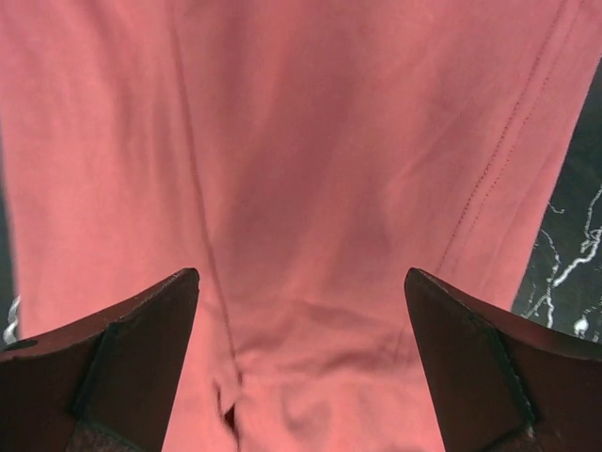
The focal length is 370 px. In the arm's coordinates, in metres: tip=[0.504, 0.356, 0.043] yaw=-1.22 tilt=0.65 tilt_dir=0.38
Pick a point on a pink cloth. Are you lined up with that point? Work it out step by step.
Pink cloth: pixel (297, 150)
Spot straight below the gripper: (302, 259)
Gap right in the image: about -0.002 m
Gap up in the image: about 0.051 m
Image right, in the arm's axes = (cos(yaw), sin(yaw)) = (cos(-1.22), sin(-1.22)) = (0.344, -0.939)
Image up, in the arm's axes = (-sin(yaw), cos(yaw)) = (0.939, 0.344)
Move = gap right * image right + gap up * image up = -0.002 * (0.344, -0.939) + 0.051 * (0.939, 0.344) = (0.047, 0.019) m
New position = tip + move = (0.504, 0.356) + (0.047, 0.019) = (0.551, 0.375) m
Length of the move = sqrt(0.047^2 + 0.019^2) = 0.051 m
Lined up (within 0.02 m)? 0.051 >= 0.02, so no
